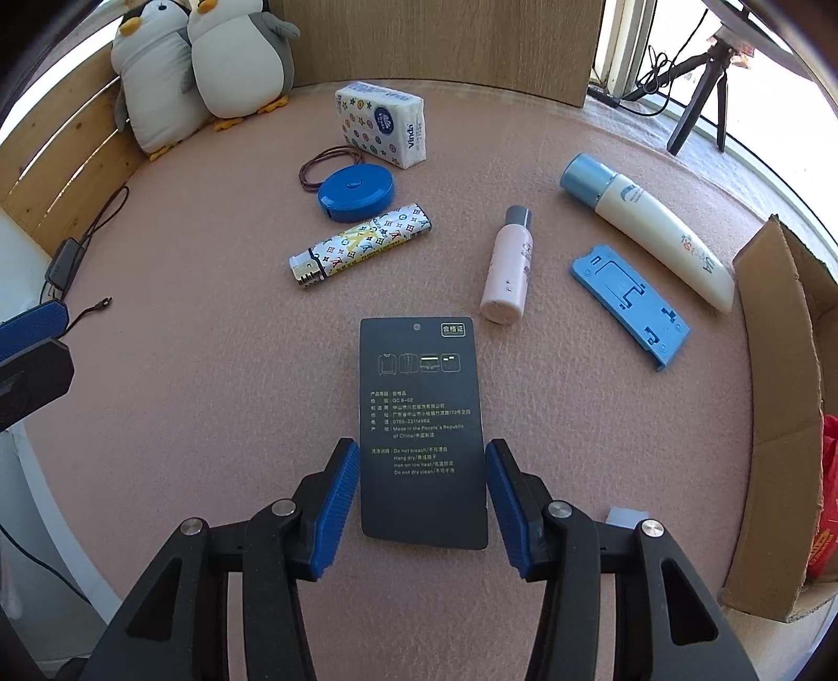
- Would you say the black tag is narrower than 0.1 m? Reply YES or NO.
= YES
- how far and which way, in camera directions (left/right, up/down, forward/back), is the patterned lighter @ (394, 228) from the black tag @ (423, 474)? (in meters) Roughly is fine. Count right and up and forward as positive.
= -0.02, +0.11, +0.05
- Should the small white bottle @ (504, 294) go down or up in the frame in order to reach the black tag?
= down
